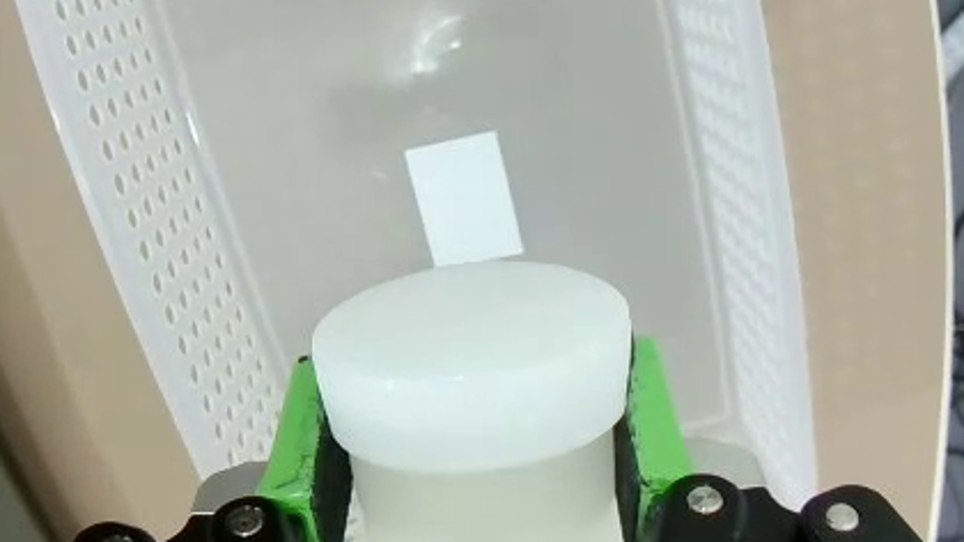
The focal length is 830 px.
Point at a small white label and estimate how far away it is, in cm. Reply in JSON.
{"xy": [464, 198], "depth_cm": 32.2}
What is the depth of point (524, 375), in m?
0.120
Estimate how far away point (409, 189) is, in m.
0.321
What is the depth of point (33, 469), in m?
0.373
